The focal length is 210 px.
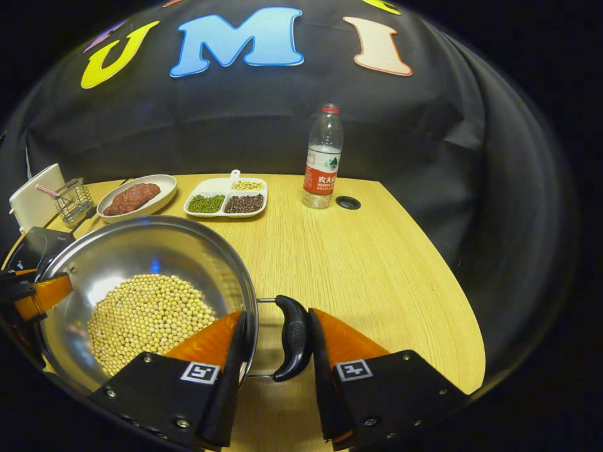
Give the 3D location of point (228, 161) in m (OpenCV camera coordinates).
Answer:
(-0.191, -0.199, 0.490)

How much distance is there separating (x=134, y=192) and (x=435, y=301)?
641mm

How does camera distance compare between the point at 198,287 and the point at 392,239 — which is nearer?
the point at 198,287

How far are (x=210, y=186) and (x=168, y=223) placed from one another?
0.25 metres

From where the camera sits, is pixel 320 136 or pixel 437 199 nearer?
pixel 320 136

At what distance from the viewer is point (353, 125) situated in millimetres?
448

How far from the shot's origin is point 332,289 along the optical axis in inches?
9.51

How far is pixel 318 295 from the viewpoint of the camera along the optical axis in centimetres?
23.0

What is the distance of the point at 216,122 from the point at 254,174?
19.5 centimetres

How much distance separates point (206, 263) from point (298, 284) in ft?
0.38

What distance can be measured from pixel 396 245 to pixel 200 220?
1.176ft

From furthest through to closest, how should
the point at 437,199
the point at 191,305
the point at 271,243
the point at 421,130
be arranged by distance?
the point at 437,199
the point at 421,130
the point at 271,243
the point at 191,305

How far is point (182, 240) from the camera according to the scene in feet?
0.65

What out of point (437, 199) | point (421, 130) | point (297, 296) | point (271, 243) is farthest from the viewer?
point (437, 199)

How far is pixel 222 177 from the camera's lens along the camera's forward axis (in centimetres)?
49.2

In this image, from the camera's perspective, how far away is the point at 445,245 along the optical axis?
57.4cm

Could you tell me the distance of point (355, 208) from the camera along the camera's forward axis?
1.375ft

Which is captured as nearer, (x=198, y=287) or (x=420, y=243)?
(x=198, y=287)

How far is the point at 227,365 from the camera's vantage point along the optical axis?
0.07 metres

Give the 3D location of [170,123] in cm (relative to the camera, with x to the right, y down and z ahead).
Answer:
(-33.8, -32.0, 39.2)

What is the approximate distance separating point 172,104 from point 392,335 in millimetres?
692

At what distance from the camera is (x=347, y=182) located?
522 mm

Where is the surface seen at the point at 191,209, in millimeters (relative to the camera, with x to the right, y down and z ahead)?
(-206, -36, 337)
